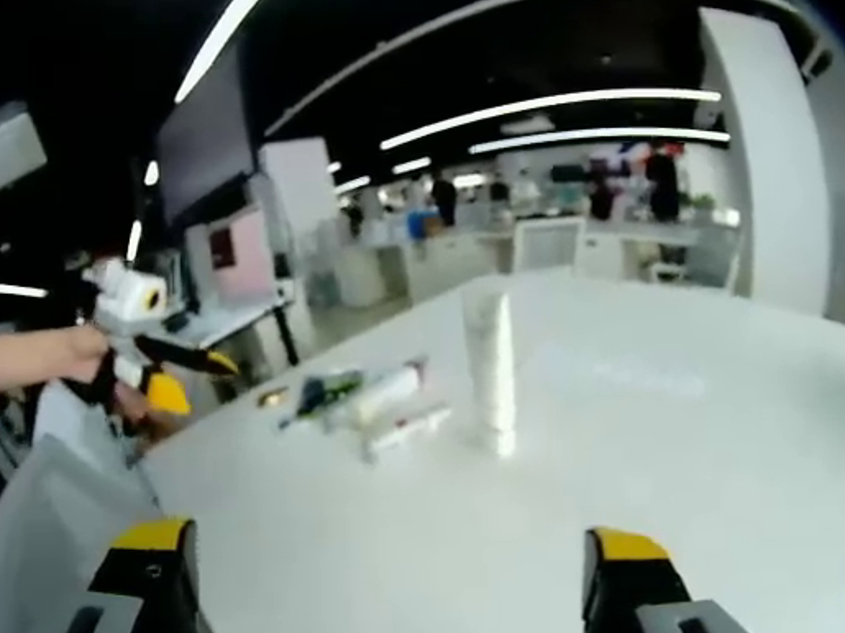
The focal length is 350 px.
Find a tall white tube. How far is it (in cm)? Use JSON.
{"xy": [488, 312], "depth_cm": 30.9}
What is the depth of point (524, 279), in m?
1.048
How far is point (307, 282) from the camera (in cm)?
453.3
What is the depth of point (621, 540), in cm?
7.7
